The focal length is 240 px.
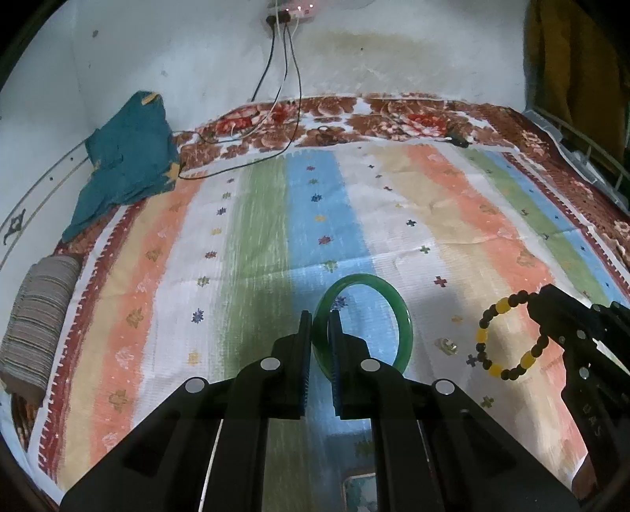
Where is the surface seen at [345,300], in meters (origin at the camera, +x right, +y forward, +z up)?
(0.033, 0.300, -0.051)

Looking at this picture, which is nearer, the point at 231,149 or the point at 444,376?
the point at 444,376

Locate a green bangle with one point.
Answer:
[401,315]

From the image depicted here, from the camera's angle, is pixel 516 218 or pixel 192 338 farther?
pixel 516 218

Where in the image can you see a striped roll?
(39, 327)

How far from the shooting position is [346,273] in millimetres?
326

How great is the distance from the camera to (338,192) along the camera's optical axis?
1.501 feet

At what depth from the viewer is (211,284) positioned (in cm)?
32.7

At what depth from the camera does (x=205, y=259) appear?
1.189 ft

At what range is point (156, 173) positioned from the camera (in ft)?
1.871

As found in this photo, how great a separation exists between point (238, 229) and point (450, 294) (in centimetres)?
35.1

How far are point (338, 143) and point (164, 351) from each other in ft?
2.096

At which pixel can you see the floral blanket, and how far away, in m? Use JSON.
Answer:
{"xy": [393, 117], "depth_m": 0.692}

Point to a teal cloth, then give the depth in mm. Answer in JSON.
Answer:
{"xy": [126, 157], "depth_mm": 534}

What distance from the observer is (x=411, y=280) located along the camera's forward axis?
0.307 metres

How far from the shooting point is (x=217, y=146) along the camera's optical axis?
2.189 feet

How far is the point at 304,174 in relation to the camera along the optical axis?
20.31 inches

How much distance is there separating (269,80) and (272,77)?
15 millimetres

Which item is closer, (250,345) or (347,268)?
(250,345)

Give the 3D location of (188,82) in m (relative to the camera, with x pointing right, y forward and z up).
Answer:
(-0.496, 0.634, 0.675)

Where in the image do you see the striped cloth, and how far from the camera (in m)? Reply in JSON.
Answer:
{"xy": [256, 236], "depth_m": 0.391}

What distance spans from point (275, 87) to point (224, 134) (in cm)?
26.5
